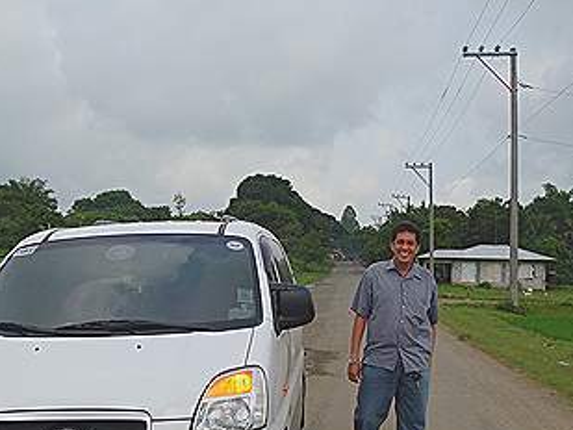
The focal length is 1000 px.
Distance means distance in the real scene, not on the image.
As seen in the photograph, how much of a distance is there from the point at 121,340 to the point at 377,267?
2.26m

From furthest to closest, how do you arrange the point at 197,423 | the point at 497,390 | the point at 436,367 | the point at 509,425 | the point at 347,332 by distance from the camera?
the point at 347,332, the point at 436,367, the point at 497,390, the point at 509,425, the point at 197,423

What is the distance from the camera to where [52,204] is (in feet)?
250

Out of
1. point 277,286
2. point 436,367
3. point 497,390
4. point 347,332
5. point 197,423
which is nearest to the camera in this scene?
point 197,423

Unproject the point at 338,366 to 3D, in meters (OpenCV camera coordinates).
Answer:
(0.84, 2.44, 16.02)

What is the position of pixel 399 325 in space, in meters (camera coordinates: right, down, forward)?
(0.74, 0.73, 6.63)

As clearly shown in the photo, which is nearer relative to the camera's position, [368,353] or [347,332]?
[368,353]

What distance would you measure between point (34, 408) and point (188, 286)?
1512 millimetres

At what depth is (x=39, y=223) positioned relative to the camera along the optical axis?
63.5 meters

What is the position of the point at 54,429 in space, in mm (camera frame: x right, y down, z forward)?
(-1043, 963, 4360)

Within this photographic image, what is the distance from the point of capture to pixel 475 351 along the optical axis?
66.4ft

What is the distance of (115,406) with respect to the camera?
4412 millimetres

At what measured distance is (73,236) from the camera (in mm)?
6388

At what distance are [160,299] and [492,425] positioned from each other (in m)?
5.65

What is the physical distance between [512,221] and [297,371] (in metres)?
32.0

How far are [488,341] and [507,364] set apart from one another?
16.2ft

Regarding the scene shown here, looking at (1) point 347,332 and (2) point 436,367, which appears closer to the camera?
(2) point 436,367

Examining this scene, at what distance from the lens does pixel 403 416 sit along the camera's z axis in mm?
6633

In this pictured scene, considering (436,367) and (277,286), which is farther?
(436,367)

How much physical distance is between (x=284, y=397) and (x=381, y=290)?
1.41 m

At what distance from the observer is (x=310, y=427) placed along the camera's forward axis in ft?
32.0

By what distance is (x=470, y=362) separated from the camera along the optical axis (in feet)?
57.5

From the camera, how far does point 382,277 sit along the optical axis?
6.77 m
